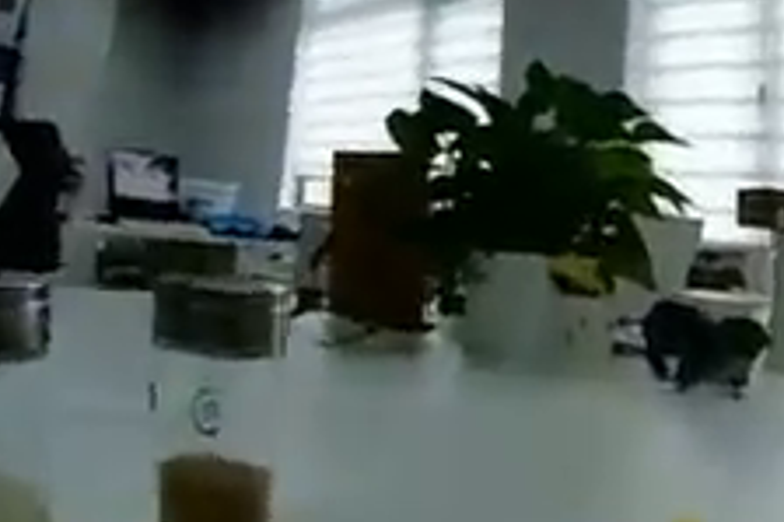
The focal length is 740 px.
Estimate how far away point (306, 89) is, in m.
4.32
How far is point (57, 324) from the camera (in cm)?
75.7
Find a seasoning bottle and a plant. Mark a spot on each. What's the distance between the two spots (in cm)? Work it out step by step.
Seasoning bottle: at (218, 327), depth ≈ 26.0 cm
Plant: at (551, 173), depth ≈ 86.8 cm
Offset in the image plane ≈ 25.1 cm
Depth offset = 86.8 - 26.0 = 60.8 cm
Straight-line distance = √(offset in the image plane² + depth offset²) = √(25.1² + 60.8²) = 65.8 cm
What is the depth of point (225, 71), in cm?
501.8
